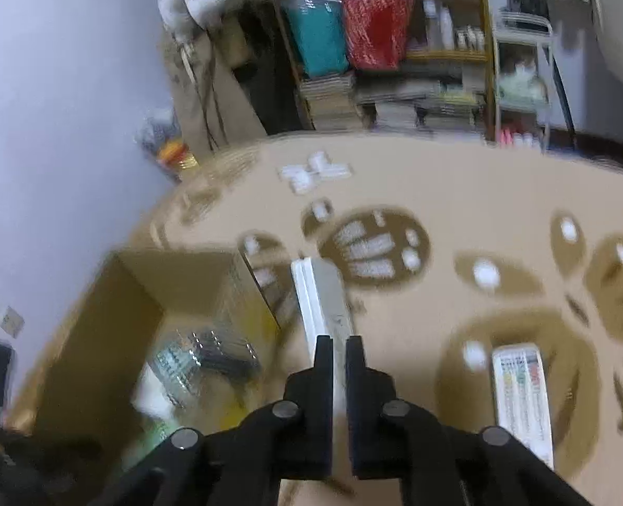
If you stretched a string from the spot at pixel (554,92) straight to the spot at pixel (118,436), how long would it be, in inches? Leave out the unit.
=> 62.8
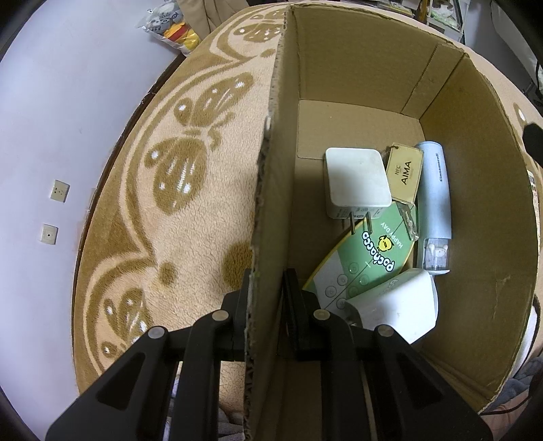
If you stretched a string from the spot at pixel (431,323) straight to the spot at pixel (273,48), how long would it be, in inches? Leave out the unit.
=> 14.4
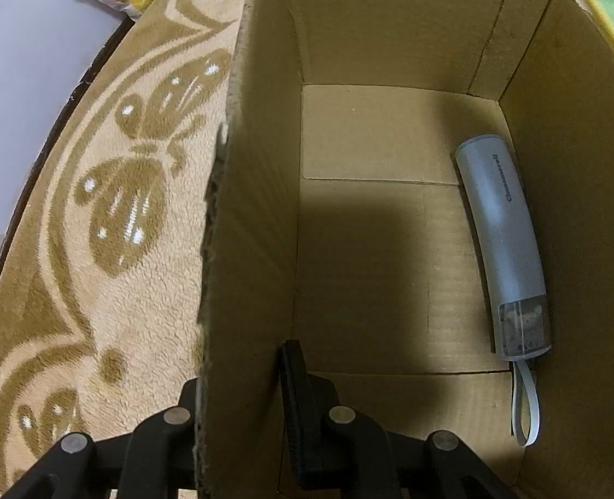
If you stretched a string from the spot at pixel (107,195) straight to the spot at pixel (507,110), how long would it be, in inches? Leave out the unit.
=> 11.7
